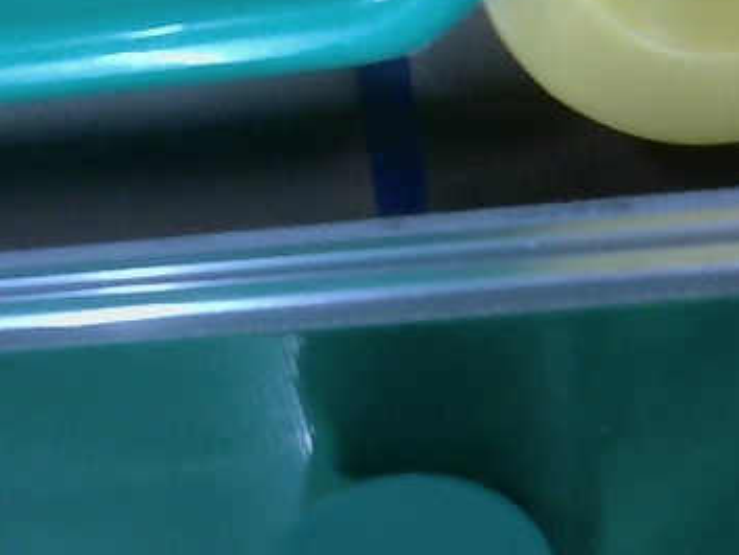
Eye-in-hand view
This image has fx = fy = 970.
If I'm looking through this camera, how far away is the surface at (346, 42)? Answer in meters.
Maybe 0.147 meters.
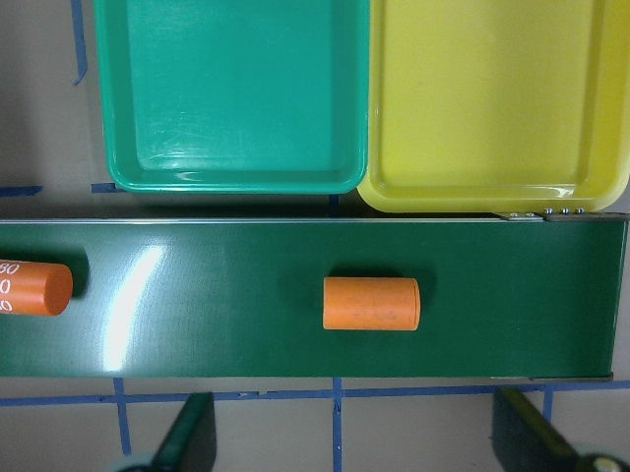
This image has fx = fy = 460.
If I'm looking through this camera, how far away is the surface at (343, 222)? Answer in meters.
Maybe 0.409 meters.
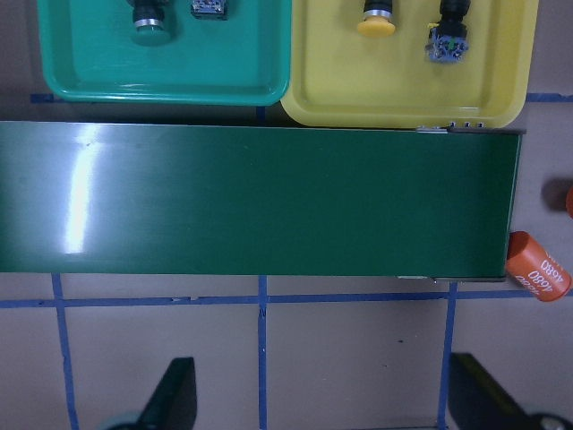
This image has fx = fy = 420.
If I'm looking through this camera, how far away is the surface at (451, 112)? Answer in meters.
Maybe 0.465 meters.
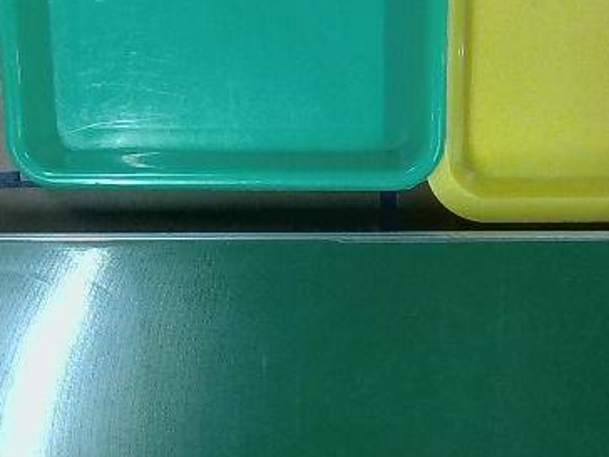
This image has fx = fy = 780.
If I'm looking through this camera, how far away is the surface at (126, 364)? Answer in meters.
Maybe 0.429 meters.
